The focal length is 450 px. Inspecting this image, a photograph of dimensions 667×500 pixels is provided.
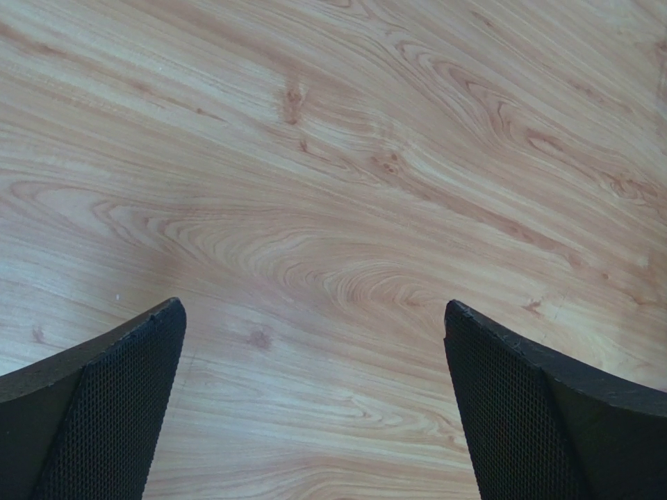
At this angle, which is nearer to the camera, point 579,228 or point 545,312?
point 545,312

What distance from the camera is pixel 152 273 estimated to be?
0.907 feet

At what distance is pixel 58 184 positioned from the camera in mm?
256

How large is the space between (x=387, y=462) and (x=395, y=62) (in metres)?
0.317

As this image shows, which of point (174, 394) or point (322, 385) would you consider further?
point (322, 385)

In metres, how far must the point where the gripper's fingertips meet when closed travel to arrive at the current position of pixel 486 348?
0.057

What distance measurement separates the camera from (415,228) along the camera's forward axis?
1.209 feet

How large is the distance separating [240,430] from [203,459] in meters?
0.028

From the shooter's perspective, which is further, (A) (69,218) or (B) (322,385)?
(B) (322,385)

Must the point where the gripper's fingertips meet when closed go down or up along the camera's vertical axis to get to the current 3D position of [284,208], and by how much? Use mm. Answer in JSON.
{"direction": "up", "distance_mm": 50}

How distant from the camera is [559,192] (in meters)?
0.450

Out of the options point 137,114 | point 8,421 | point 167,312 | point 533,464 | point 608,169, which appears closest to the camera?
point 8,421

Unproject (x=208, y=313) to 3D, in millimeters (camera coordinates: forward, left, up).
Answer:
(290, 82, -41)

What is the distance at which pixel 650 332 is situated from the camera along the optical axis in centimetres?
50.0

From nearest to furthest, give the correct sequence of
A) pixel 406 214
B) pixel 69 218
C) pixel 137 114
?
pixel 69 218, pixel 137 114, pixel 406 214

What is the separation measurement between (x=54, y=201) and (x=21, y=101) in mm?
59

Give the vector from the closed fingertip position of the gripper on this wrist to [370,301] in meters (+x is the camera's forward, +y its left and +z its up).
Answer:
(0.196, -0.035, -0.018)

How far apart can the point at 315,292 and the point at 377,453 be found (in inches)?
5.20

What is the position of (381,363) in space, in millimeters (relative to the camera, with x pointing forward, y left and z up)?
(346, -36, -87)

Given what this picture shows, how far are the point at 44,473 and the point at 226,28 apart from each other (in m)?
0.305

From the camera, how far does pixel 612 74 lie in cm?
50.0

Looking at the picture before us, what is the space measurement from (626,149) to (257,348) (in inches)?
18.01

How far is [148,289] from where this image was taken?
0.275m

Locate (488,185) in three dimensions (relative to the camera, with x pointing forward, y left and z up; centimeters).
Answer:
(40.7, -13.8, 5.8)

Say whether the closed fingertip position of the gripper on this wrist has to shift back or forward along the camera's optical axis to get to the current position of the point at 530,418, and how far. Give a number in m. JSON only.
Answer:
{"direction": "back", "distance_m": 0.059}

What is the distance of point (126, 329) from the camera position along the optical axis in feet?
0.367

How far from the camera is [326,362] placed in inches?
12.81
